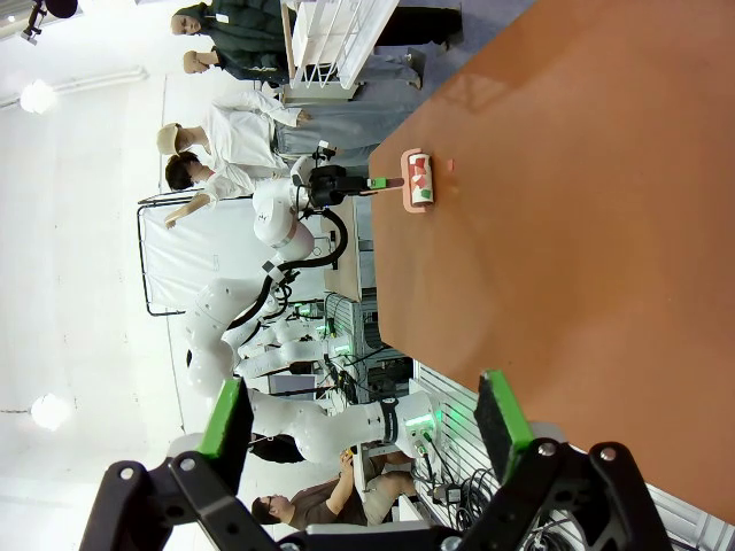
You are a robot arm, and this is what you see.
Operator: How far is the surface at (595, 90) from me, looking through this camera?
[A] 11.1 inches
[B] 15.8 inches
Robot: [B]
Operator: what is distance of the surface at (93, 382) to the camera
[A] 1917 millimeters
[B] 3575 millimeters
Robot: [B]
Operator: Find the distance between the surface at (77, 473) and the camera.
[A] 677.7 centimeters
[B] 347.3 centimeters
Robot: [B]
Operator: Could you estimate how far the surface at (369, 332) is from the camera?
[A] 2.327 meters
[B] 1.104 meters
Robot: [A]
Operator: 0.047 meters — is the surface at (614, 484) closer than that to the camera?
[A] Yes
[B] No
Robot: [B]
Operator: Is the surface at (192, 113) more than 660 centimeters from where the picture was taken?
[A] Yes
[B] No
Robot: [B]
